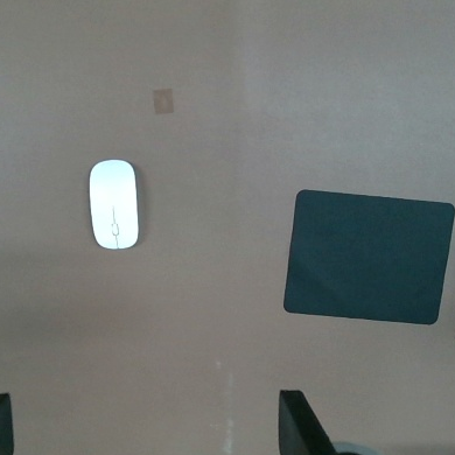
How far ahead of the fingertips is the mouse, measured along the gripper's pointing direction? Use a full sentence.
The mouse lies ahead of the gripper tips, along the gripper axis, by 41.4 cm.
In the gripper's own frame, what is the left/right and up/down move toward the mouse? Use a full sentence.
Relative to where the gripper currently aims, the mouse lies 6.6 cm to the left and 5.7 cm up.
